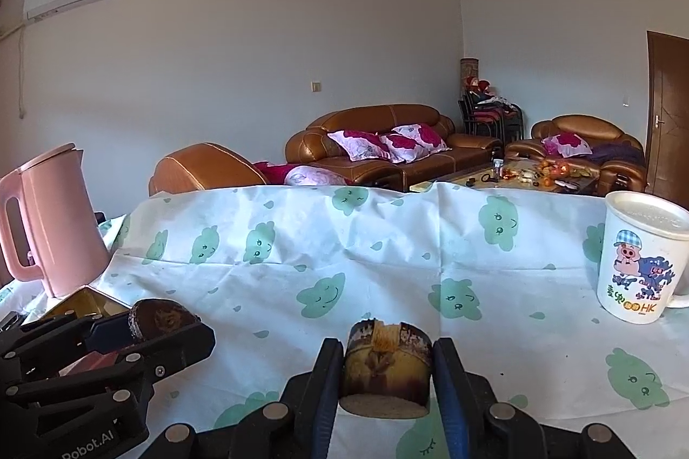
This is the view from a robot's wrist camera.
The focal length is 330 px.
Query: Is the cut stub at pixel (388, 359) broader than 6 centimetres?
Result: No
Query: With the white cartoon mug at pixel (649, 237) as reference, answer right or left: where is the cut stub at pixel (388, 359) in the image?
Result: Left
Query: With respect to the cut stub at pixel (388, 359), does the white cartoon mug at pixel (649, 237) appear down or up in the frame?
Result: Up
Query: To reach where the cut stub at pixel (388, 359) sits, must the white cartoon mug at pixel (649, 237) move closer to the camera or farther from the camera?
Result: Closer
